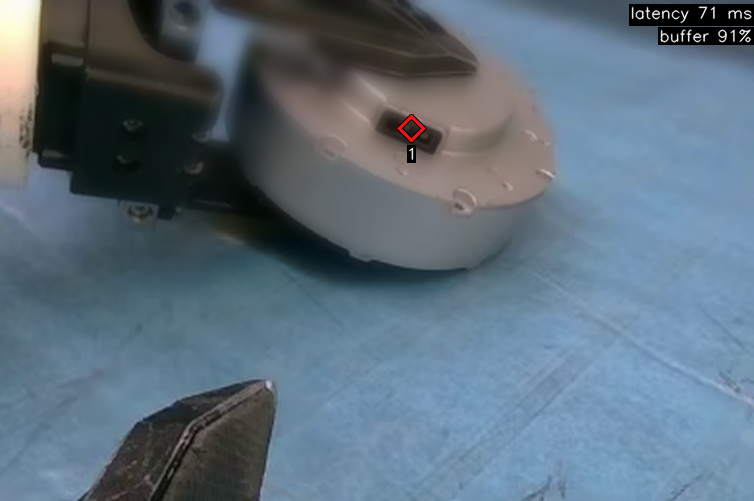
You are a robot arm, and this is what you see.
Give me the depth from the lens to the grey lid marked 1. It's about 19.3 centimetres away.
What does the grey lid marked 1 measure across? About 4.6 centimetres across.
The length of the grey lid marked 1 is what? Looks like 8.9 centimetres.
